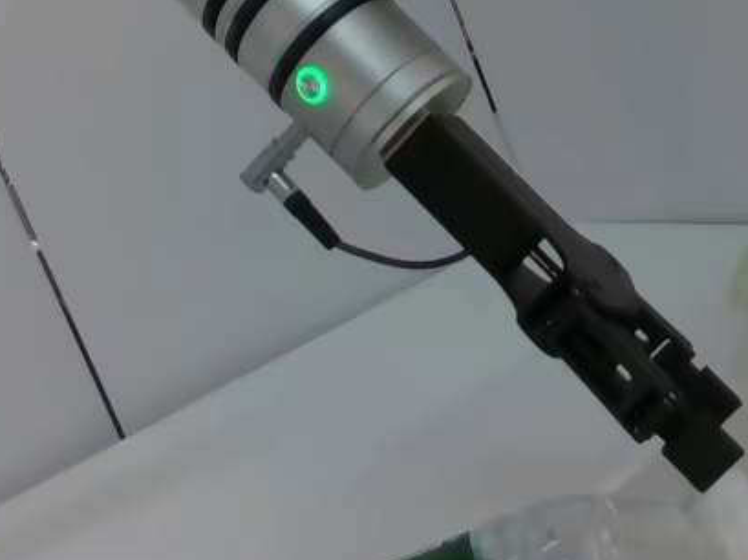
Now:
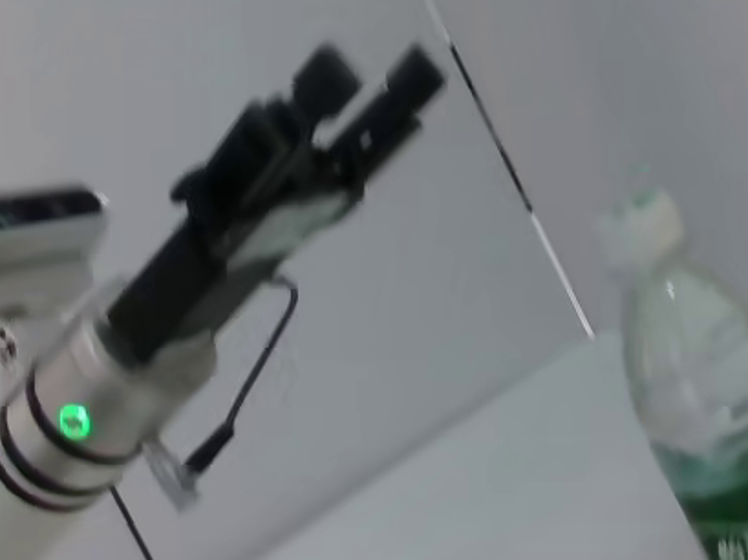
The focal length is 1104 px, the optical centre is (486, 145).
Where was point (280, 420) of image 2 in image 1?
[240, 282]
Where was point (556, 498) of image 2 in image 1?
[503, 360]
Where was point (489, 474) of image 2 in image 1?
[439, 340]
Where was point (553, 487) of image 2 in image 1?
[500, 351]
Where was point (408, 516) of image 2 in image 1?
[361, 373]
